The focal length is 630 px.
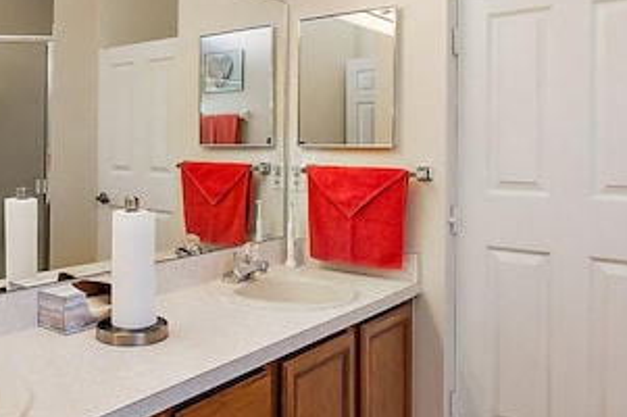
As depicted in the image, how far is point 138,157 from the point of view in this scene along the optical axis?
1.95 metres

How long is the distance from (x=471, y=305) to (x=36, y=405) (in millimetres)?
1693

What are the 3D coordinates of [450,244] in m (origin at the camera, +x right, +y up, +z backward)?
(0.47, -0.12, -2.42)

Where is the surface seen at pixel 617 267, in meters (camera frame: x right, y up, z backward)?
(0.93, -0.17, -2.22)

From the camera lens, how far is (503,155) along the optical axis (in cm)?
234

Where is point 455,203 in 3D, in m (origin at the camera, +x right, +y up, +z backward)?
(0.49, 0.03, -2.41)

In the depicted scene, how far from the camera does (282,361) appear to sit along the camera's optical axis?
1660 millimetres

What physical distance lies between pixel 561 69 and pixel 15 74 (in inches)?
68.4

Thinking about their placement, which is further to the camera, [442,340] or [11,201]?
[442,340]

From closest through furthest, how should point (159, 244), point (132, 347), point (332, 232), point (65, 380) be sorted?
point (65, 380) → point (132, 347) → point (159, 244) → point (332, 232)

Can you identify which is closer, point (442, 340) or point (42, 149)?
point (42, 149)

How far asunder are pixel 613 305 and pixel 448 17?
1.07m

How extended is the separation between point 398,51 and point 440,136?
0.35 meters

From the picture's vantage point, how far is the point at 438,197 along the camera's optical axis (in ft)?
7.70

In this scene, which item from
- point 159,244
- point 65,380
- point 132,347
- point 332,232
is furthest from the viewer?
point 332,232

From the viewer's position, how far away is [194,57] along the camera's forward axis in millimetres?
2179

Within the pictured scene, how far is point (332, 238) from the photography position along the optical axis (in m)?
2.45

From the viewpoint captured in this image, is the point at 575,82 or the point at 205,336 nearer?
the point at 205,336

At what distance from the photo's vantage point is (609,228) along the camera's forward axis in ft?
7.26

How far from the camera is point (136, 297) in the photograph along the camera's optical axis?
59.2 inches

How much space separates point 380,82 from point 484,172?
1.58 ft

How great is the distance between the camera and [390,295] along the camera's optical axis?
7.23 feet

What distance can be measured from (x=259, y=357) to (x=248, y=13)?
1.40 meters
